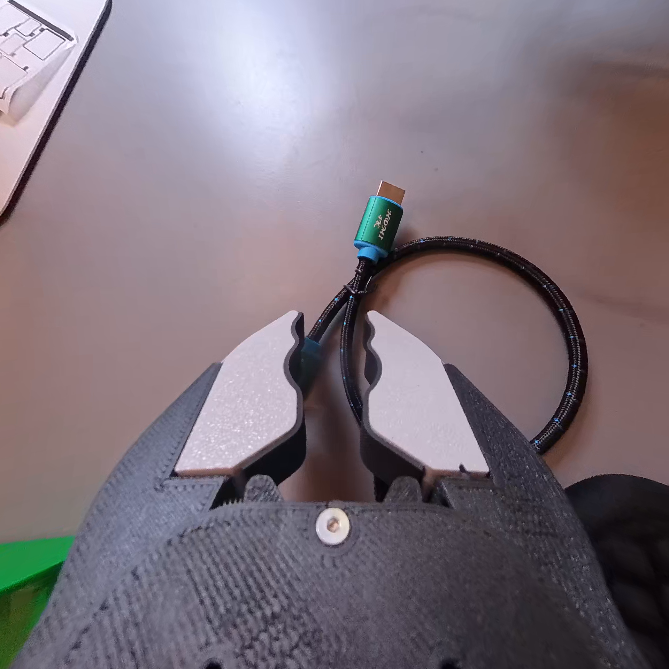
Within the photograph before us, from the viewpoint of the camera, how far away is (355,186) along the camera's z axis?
6.65 inches

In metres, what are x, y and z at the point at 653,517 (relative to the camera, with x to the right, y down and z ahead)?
(0.125, 0.071, 0.110)

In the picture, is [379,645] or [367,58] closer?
[379,645]

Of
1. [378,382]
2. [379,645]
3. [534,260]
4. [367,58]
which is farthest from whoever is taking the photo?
[367,58]

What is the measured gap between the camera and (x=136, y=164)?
0.197 meters

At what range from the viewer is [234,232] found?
0.178 metres

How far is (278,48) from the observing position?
0.628ft

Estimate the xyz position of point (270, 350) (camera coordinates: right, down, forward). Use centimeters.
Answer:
(-2.3, 0.6, 9.9)

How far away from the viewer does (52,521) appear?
0.556 feet

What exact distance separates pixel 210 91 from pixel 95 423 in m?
0.234

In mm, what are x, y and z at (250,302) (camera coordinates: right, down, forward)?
(-51, -19, 170)

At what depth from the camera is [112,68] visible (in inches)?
8.38

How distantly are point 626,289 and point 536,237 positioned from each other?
48 mm

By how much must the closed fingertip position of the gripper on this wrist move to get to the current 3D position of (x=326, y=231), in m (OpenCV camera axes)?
(-0.005, -0.053, 0.024)

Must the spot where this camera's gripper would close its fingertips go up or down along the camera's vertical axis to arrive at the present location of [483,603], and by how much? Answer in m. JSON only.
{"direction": "down", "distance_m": 0.049}

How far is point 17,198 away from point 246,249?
19.3cm

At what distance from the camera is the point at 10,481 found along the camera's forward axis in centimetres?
17.8

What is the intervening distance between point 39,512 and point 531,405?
0.949ft

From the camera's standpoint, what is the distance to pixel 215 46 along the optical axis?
20.0 cm

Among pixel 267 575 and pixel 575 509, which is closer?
pixel 267 575

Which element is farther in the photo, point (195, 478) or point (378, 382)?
point (378, 382)

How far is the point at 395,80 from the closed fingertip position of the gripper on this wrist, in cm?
15.6

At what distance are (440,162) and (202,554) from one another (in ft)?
0.646

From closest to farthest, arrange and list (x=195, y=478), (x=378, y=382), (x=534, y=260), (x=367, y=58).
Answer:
(x=195, y=478) → (x=378, y=382) → (x=534, y=260) → (x=367, y=58)

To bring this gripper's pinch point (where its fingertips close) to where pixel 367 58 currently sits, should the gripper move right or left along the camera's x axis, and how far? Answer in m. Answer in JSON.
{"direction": "right", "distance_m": 0.021}

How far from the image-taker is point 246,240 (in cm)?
17.6

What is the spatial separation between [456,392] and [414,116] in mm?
172
